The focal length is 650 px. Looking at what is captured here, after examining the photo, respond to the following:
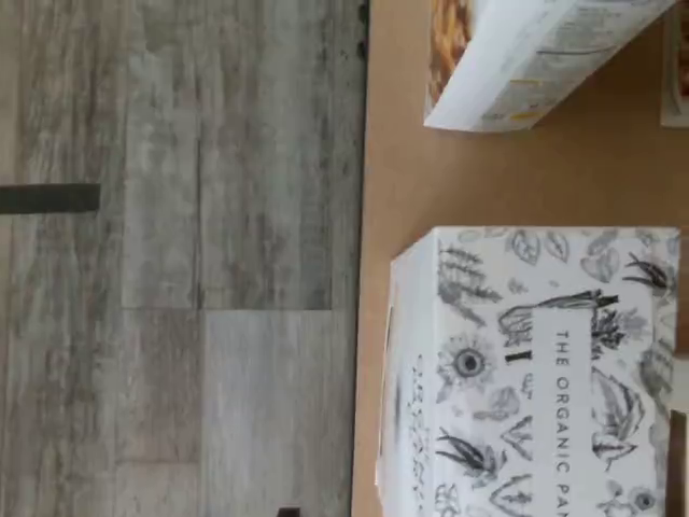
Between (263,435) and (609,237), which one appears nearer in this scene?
(609,237)

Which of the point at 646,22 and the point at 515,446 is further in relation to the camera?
the point at 646,22

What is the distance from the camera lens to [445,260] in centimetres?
16.8

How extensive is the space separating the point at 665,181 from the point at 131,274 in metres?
0.32

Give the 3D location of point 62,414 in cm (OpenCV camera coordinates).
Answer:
(-18.5, 9.1, 41.6)

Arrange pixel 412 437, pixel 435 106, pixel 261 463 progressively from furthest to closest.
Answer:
1. pixel 261 463
2. pixel 435 106
3. pixel 412 437

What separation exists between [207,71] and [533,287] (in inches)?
12.92

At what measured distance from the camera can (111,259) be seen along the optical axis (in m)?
0.42

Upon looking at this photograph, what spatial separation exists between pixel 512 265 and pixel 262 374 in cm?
28.1

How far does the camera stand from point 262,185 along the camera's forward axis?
426mm

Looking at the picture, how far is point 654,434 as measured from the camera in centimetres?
16.1

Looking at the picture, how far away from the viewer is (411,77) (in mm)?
355

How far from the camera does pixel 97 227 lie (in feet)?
1.39

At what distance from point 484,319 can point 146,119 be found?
1.083ft

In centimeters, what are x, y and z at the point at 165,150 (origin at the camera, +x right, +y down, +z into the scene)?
(-12.3, -7.8, 42.6)

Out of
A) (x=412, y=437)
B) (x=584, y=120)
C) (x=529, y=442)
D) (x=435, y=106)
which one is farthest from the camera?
(x=584, y=120)

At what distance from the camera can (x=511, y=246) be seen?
0.17m

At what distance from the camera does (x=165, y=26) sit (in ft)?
1.41

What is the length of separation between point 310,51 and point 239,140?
0.08m

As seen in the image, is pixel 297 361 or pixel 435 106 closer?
pixel 435 106

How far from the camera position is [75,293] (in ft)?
1.38

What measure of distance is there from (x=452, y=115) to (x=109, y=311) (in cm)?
25.0

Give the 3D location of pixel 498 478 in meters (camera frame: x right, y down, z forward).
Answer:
(0.036, 0.051, 0.161)
